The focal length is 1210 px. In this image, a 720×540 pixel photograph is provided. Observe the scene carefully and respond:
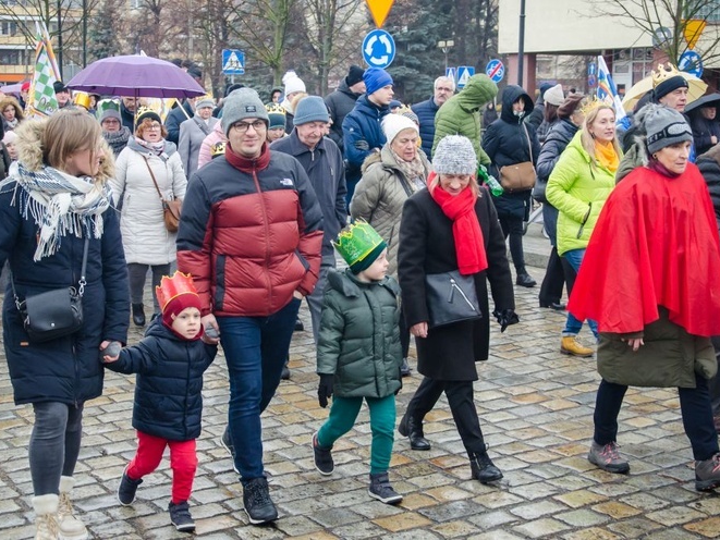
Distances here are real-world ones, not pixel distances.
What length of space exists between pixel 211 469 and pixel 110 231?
1.67 metres

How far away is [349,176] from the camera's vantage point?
11515 millimetres

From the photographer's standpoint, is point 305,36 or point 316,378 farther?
point 305,36

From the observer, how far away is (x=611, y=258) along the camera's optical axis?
6179 millimetres

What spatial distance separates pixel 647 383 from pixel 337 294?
1677 millimetres

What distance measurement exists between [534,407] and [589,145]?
87.9 inches

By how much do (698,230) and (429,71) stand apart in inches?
1872

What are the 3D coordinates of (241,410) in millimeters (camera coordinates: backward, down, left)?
(-5804, 676, 569)

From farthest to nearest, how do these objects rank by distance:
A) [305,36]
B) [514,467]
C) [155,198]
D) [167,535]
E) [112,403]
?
[305,36] > [155,198] > [112,403] > [514,467] > [167,535]

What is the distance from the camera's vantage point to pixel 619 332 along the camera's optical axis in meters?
6.12

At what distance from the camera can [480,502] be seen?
599 centimetres

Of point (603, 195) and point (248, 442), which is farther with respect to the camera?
point (603, 195)

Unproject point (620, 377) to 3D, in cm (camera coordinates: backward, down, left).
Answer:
(-634, 56, -136)

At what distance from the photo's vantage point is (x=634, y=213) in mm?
6164

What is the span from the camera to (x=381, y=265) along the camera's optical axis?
6.09m

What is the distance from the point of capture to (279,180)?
19.3 ft

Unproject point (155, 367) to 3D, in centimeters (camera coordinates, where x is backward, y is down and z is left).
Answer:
(-552, 44, 93)

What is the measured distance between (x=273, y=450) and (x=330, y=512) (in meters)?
1.12

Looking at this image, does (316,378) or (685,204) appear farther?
(316,378)

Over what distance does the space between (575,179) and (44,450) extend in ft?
16.7

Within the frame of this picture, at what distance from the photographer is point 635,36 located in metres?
41.4

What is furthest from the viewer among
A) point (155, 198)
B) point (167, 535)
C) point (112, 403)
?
point (155, 198)

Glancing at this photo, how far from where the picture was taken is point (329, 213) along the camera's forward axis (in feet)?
28.7
